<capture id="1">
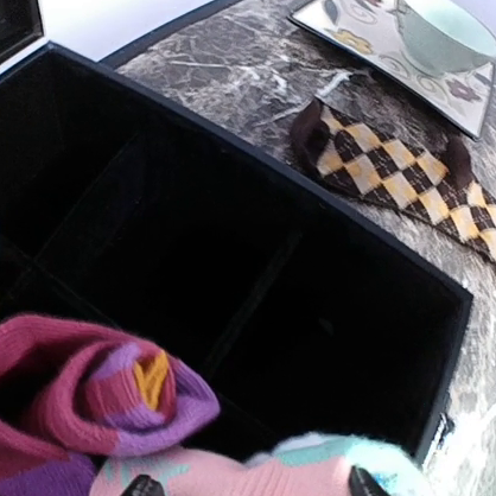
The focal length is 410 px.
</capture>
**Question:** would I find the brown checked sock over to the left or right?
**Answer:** right

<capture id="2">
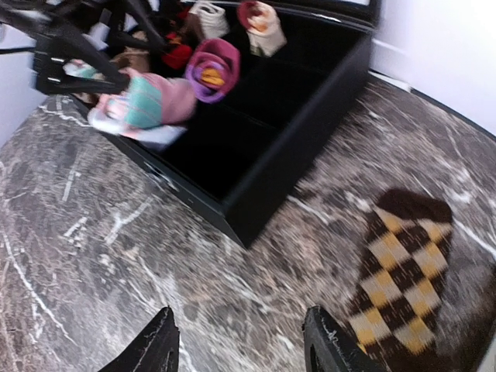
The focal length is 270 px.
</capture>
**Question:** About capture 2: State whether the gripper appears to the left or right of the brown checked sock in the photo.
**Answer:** left

